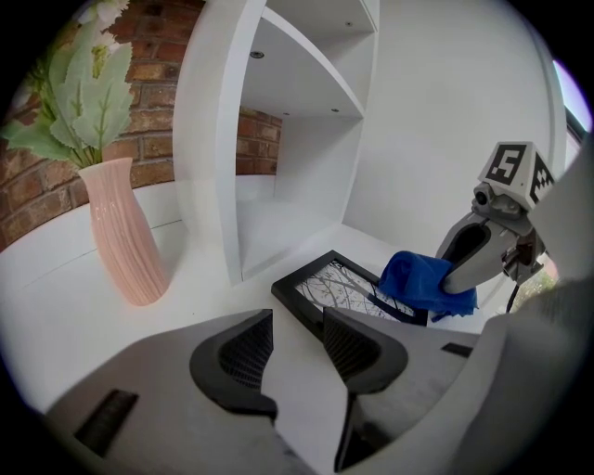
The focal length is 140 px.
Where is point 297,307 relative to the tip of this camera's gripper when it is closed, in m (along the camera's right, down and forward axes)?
(-0.008, 0.009, 0.006)

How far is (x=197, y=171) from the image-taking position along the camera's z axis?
107 millimetres

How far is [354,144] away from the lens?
0.243m

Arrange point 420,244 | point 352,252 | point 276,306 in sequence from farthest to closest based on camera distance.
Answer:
point 420,244, point 352,252, point 276,306

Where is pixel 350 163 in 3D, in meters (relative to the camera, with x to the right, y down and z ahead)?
(0.111, -0.155, 0.263)

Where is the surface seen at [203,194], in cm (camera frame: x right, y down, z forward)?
(-8.2, -3.8, 10.7)

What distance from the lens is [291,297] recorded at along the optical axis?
124mm

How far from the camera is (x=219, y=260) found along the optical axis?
12.9 centimetres

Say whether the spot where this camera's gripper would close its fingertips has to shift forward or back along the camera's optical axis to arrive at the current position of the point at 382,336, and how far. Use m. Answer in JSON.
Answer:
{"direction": "back", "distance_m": 0.059}

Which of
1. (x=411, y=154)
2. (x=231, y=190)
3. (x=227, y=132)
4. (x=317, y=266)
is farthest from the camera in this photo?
(x=411, y=154)

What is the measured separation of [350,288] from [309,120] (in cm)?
36.7

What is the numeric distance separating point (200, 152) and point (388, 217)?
48.2cm

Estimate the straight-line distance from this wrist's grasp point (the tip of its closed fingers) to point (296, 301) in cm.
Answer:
1.6

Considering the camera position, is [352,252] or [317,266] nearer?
[317,266]

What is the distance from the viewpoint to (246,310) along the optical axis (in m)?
0.119

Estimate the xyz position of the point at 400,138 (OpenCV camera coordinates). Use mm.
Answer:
(311, -298, 312)

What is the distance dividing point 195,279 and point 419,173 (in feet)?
1.787

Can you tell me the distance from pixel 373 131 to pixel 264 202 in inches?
16.91

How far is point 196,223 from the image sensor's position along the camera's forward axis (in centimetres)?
15.6

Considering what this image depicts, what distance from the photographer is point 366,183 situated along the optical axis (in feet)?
1.351

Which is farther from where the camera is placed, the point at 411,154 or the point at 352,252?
the point at 411,154

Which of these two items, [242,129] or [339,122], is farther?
[242,129]

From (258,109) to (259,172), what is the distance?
21.3 cm

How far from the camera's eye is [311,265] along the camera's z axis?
169 mm

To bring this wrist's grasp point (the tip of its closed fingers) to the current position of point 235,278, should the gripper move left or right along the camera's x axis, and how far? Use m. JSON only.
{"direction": "left", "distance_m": 0.072}

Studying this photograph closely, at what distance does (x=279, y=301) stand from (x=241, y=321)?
0.179ft

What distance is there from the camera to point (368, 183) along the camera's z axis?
0.405 meters
